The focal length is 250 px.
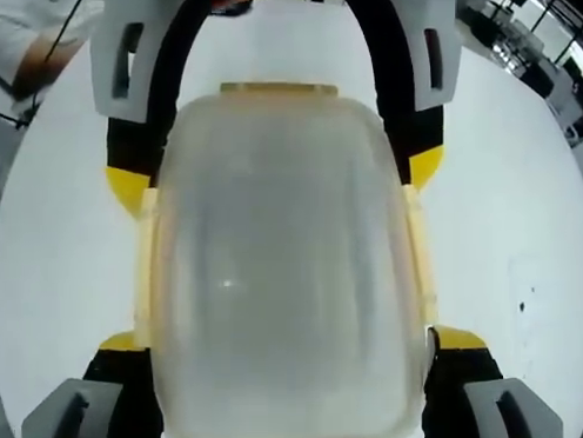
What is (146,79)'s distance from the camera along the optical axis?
0.212 feet

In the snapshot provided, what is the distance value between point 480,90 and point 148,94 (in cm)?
47.0

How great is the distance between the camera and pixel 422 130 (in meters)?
0.097

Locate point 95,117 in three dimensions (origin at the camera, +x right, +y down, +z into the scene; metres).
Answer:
(-0.204, -0.105, 0.184)

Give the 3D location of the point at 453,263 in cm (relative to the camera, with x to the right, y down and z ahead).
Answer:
(13.6, 3.8, 17.6)

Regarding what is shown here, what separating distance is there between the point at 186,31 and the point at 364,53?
28.1cm

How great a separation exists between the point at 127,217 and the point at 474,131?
383 millimetres

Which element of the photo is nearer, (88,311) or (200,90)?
(88,311)

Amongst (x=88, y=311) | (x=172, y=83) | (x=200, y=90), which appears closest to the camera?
(x=172, y=83)

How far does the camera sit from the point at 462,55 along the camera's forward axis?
0.335 metres

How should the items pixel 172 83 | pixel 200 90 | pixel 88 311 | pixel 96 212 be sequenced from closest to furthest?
pixel 172 83
pixel 88 311
pixel 96 212
pixel 200 90

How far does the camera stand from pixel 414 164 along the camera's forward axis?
0.111m

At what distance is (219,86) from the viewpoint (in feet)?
0.685

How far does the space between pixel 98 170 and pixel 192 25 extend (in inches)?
6.76

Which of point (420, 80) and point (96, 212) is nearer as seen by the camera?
point (420, 80)

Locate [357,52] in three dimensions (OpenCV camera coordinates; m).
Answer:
(0.085, -0.212, 0.259)

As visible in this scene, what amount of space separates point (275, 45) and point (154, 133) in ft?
0.780

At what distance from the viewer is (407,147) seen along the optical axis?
0.104m

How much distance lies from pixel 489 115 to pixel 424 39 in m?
0.339

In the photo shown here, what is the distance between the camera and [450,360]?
0.084 m

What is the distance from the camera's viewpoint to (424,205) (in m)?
0.191

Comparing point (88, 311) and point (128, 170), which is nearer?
point (128, 170)

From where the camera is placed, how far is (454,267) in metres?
0.175
